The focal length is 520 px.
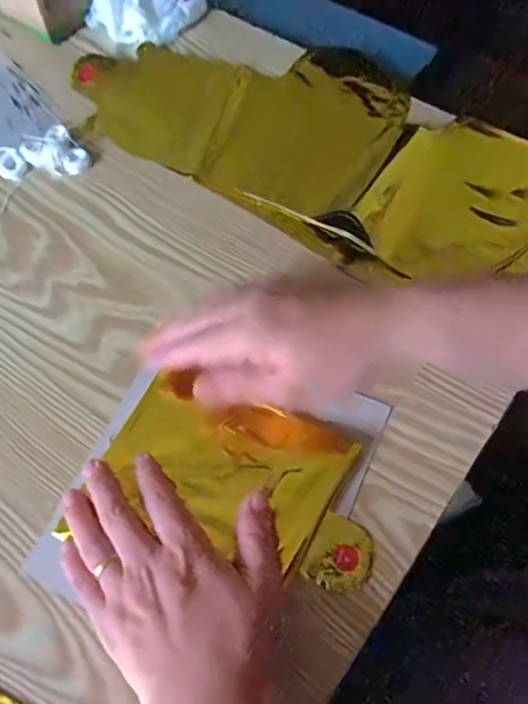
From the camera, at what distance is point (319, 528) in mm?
311

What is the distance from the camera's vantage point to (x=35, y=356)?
1.195ft

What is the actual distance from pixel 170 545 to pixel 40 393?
15.3cm

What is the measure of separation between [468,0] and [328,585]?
417 millimetres

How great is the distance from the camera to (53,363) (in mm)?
362

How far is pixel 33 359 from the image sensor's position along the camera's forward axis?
364 mm

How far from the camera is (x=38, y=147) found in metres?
0.444

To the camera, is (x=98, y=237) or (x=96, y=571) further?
(x=98, y=237)

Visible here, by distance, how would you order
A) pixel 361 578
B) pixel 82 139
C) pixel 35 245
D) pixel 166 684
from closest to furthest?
pixel 166 684
pixel 361 578
pixel 35 245
pixel 82 139

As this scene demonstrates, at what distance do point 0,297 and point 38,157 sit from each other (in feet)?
0.438

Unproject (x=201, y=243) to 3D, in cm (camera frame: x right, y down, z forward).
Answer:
(-4.9, -8.1, 41.0)

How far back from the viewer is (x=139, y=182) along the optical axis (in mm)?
439

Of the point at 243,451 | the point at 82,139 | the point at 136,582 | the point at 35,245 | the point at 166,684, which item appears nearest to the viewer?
the point at 166,684

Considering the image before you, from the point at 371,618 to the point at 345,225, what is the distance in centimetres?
27.3

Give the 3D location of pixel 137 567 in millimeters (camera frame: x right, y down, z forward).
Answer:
(-68, 115, 265)

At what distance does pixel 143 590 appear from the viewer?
0.257 metres

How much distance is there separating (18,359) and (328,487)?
23.3 cm

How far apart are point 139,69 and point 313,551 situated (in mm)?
437

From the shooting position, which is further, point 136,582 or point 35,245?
point 35,245

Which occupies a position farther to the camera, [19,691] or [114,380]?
[114,380]

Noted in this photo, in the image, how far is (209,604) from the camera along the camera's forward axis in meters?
0.248

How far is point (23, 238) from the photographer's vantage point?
1.351 ft

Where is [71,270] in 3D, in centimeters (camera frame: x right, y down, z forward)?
(-14.8, -6.0, 39.8)
